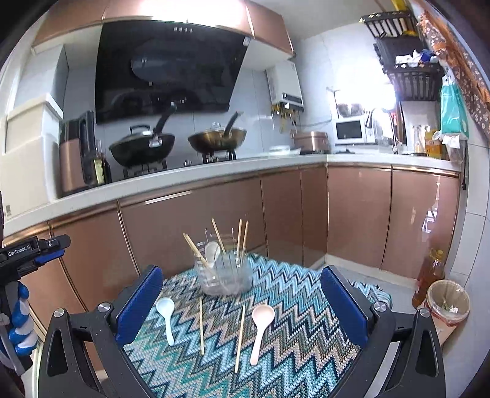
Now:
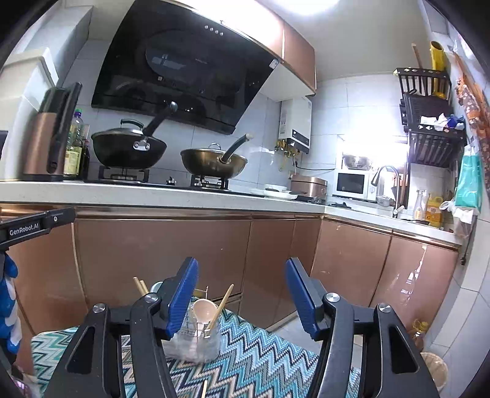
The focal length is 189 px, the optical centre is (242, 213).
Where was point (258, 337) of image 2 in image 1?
[282, 269]
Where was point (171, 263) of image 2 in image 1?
[202, 225]
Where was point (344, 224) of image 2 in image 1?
[347, 168]
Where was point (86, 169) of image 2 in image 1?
[109, 176]
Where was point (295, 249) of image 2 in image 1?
[306, 196]
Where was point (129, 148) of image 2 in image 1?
[145, 148]
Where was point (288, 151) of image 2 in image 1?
[284, 113]
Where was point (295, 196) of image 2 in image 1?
[297, 151]
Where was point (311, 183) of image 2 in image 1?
[312, 137]
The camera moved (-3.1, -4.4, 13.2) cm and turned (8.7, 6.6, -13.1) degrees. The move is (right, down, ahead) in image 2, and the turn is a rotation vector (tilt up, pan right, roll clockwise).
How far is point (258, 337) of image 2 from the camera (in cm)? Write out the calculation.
In image 1: (282, 269)
Lens distortion: too large to triangulate
Depth by eye: about 40.9 cm
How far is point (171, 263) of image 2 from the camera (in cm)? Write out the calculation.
In image 1: (202, 225)
Lens distortion: too large to triangulate
Depth by eye: about 50.0 cm
